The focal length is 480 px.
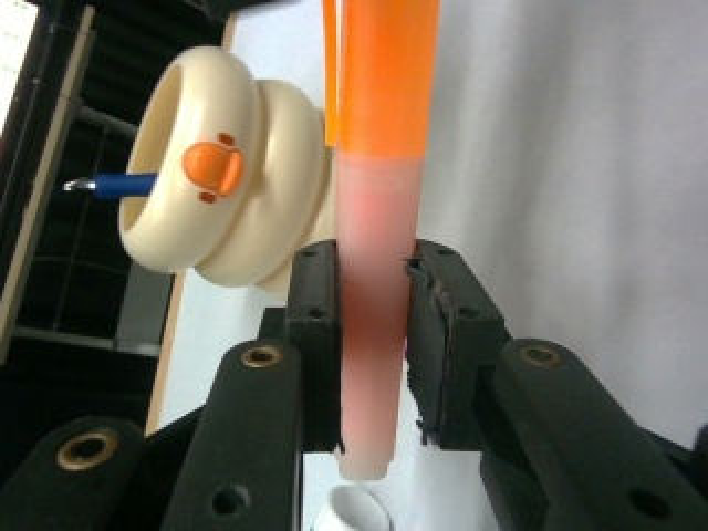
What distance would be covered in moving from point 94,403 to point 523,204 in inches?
66.65

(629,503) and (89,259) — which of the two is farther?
(89,259)

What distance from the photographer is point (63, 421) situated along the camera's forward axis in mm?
1494

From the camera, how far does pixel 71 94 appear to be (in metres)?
1.234

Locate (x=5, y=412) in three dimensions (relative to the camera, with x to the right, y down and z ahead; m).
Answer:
(-1.062, 0.449, 1.395)

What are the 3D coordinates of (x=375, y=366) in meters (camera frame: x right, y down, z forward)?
(0.004, 0.021, 0.102)

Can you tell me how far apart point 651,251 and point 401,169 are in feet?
0.283

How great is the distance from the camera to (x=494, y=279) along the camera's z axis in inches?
6.69

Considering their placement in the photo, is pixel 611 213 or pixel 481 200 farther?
pixel 481 200

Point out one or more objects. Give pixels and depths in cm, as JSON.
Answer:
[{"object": "orange highlighter", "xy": [379, 222], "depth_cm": 8.8}]

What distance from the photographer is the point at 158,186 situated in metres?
0.178

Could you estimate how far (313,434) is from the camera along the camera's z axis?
7.8cm

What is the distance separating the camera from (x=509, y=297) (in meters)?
0.163

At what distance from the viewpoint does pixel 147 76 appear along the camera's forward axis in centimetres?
217.0

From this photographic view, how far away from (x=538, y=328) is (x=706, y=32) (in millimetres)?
93

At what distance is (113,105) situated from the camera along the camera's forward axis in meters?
2.057

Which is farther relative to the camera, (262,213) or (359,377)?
(262,213)
